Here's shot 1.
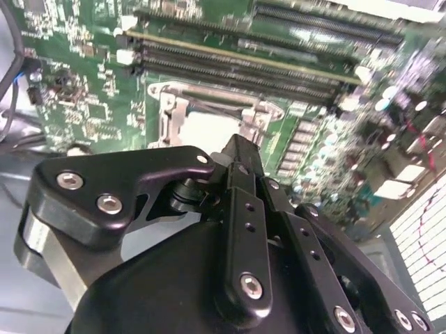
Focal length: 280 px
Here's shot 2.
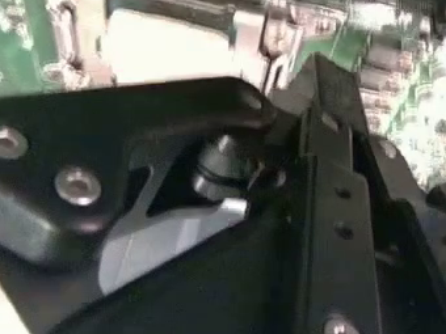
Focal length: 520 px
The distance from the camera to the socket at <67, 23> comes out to 18.0 centimeters.
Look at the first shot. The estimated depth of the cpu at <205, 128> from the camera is 21.6 centimeters.
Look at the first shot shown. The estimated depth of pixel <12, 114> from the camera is 18.4 centimeters.
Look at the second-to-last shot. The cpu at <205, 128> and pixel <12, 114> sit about 13.2 centimeters from each other.
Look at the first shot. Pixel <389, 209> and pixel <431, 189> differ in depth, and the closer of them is pixel <431, 189>.
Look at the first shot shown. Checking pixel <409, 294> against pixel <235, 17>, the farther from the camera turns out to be pixel <409, 294>.
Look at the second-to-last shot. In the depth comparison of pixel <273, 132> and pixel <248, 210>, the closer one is pixel <248, 210>.
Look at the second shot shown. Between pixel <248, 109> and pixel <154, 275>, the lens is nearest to pixel <154, 275>.
